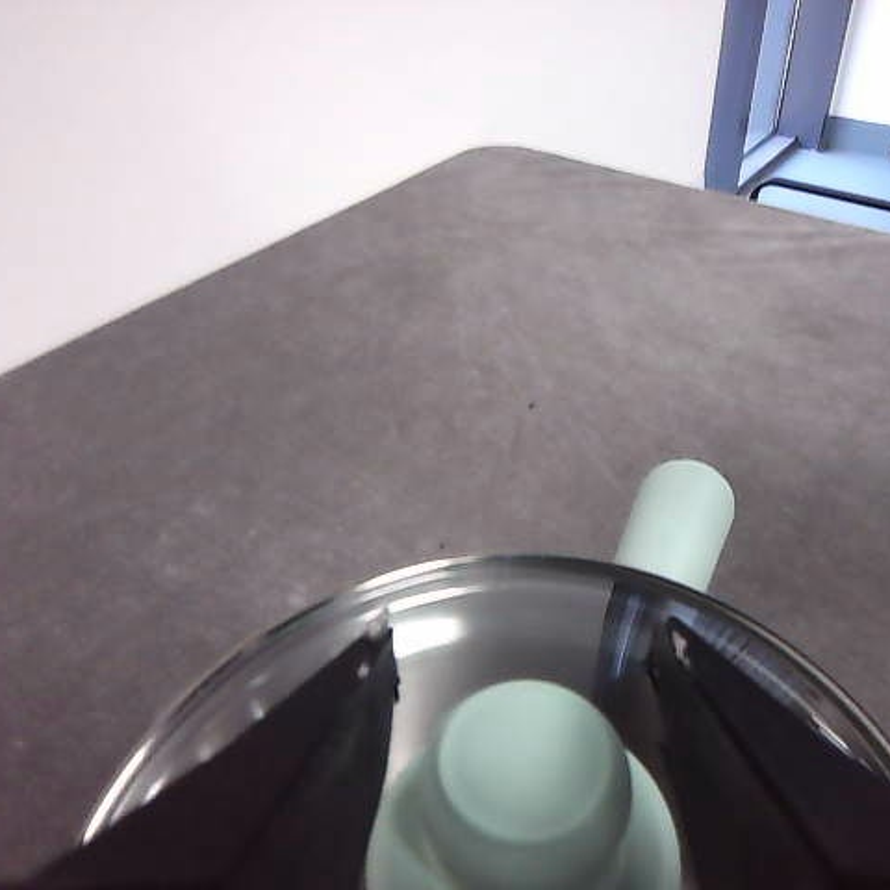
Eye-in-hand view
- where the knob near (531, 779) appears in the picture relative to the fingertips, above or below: Below.
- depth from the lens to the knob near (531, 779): 117 mm.
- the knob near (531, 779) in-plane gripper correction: Left by 0 mm; down by 14 mm.
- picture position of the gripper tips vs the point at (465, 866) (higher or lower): Higher.
